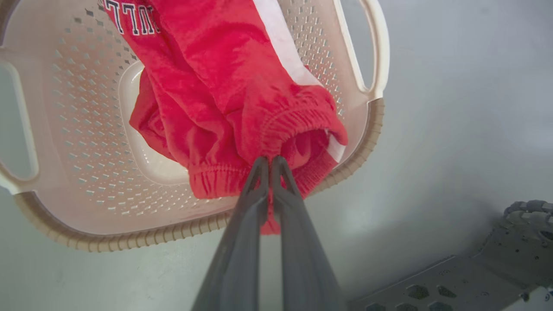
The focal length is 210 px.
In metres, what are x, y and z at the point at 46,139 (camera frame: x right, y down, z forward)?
(-0.194, -0.009, 0.171)

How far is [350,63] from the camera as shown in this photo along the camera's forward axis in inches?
8.44

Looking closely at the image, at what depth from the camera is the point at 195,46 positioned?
159 millimetres

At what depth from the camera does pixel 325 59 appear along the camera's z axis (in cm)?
25.3

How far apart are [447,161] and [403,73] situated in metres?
0.166

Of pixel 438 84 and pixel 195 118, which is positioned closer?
pixel 195 118

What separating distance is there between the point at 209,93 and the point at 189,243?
0.253 meters

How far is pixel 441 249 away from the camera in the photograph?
1.150 ft

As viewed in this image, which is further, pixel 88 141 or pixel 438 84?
pixel 438 84

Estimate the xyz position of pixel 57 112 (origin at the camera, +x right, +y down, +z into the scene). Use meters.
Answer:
(-0.198, -0.034, 0.185)

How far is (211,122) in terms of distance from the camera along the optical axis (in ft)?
0.488

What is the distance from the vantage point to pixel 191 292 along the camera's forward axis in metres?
0.315

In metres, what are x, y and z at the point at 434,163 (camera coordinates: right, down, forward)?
(0.267, 0.024, 0.350)

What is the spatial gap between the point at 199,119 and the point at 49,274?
1.290ft

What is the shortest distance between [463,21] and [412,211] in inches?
13.57

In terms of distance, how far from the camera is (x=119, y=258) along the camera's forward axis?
0.311m

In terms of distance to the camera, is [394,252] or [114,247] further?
[394,252]

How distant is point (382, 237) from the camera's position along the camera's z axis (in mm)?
344

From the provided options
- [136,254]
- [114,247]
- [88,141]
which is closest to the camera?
[114,247]

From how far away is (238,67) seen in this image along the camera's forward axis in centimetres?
15.3

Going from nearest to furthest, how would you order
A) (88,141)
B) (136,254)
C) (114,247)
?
(114,247) → (88,141) → (136,254)

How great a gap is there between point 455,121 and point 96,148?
516 millimetres

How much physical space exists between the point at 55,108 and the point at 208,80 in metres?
0.152
